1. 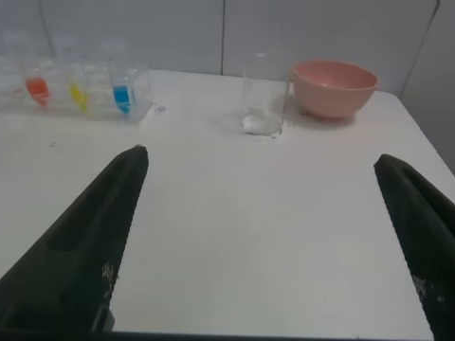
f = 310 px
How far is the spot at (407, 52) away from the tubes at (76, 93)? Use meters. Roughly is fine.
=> roughly 0.63 m
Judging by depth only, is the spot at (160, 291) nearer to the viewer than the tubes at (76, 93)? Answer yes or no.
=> yes
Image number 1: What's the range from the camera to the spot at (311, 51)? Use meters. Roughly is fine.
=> roughly 0.64 m
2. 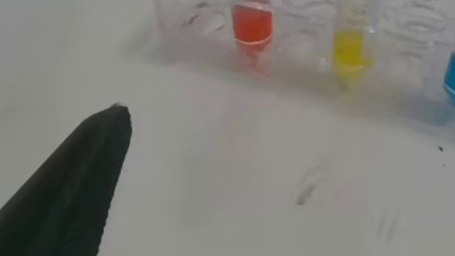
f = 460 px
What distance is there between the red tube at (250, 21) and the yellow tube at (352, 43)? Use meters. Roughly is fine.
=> roughly 0.07 m
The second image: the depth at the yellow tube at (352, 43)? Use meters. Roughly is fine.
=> roughly 0.29 m
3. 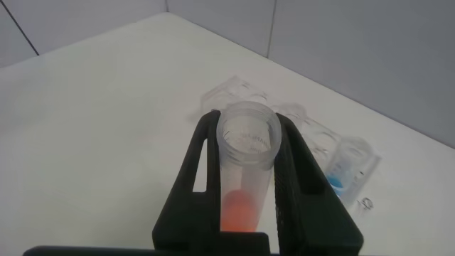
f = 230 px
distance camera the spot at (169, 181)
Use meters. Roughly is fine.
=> roughly 0.33 m
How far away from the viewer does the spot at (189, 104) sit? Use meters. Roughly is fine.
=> roughly 0.44 m
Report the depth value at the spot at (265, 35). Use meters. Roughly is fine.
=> roughly 0.51 m
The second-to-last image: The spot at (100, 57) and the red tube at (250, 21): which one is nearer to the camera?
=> the red tube at (250, 21)
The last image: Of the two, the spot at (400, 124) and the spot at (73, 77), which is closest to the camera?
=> the spot at (400, 124)
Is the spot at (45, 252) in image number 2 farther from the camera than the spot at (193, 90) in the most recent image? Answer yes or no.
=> no
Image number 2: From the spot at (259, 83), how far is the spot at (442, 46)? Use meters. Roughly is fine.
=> roughly 0.13 m
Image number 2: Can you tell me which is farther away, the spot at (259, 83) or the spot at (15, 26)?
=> the spot at (15, 26)
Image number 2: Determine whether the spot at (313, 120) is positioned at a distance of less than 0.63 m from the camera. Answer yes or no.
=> yes
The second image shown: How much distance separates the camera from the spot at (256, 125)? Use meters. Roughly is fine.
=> roughly 0.31 m
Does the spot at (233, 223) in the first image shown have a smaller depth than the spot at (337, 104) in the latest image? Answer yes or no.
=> yes
